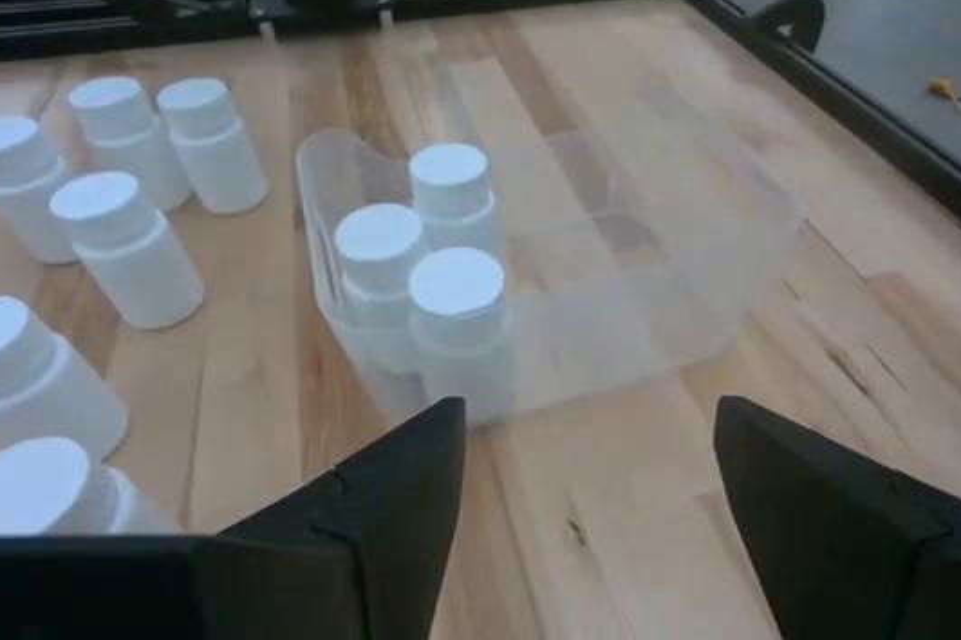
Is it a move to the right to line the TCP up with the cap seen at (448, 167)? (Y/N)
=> N
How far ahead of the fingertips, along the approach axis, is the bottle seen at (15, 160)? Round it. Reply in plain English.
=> Measured along the approach axis, the fingertips are short of the bottle seen at (15, 160) by 20 centimetres.
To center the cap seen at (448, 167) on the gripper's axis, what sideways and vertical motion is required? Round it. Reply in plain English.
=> The sideways and vertical offset from the gripper's axis to the cap seen at (448, 167) is 5 centimetres to the left and 3 centimetres up.
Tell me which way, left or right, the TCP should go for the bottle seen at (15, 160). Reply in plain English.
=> To line up with the bottle seen at (15, 160), the gripper must shift left.
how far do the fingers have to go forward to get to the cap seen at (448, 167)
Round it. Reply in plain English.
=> Depth-wise, along the approach, the cap seen at (448, 167) lies in front of the fingers by 18 centimetres.
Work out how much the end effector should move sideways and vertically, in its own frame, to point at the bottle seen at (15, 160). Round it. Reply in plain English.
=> Aligning the claw with the bottle seen at (15, 160) in the end effector's frame takes 26 centimetres to the left and 3 centimetres up.
